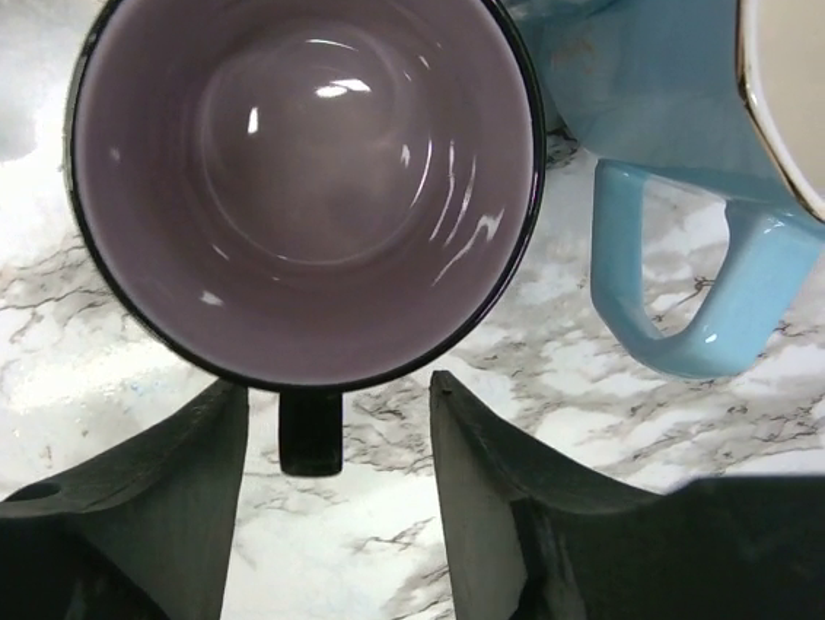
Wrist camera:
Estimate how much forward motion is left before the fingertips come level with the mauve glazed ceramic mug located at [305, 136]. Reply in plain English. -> To be level with the mauve glazed ceramic mug located at [305, 136], the gripper must still advance 0.077 metres.
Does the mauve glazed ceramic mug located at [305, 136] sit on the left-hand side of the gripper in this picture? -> Yes.
